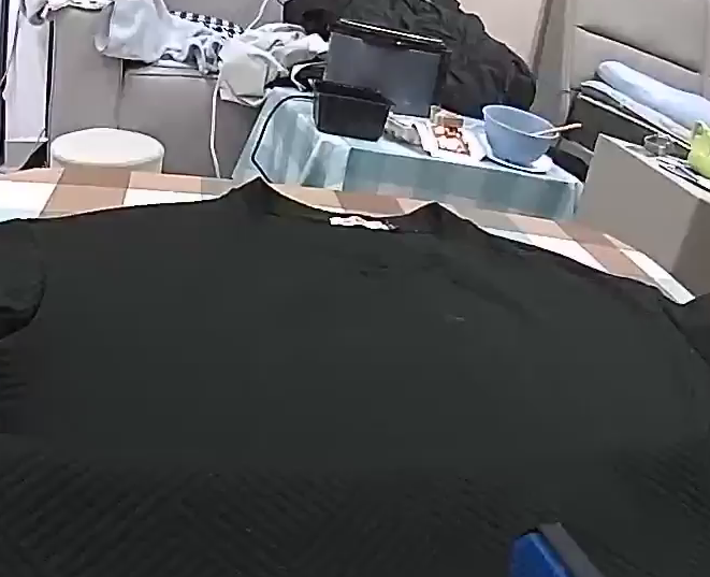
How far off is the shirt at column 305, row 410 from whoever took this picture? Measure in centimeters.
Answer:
39.8
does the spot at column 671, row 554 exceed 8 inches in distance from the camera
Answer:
Yes.
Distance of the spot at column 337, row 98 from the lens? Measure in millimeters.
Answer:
1525
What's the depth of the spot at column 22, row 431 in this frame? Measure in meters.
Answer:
0.313
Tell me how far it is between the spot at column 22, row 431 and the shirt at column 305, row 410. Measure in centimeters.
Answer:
16.9
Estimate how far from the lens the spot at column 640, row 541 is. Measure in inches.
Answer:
14.1
